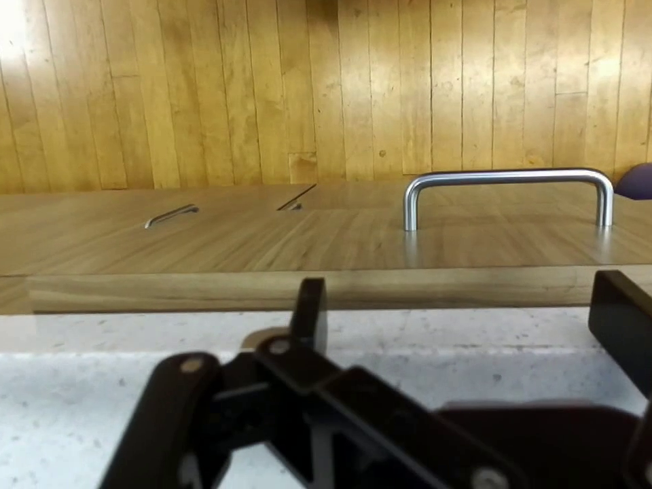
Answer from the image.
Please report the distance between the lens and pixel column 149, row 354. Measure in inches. roughly 6.6 inches
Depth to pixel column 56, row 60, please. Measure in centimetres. roughly 103.0 centimetres
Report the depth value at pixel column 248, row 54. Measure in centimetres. roughly 96.0 centimetres
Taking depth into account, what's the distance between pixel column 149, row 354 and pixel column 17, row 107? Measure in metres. roughly 1.099 metres
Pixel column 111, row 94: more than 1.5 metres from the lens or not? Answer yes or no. no
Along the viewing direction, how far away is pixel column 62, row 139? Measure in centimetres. roughly 105.2 centimetres
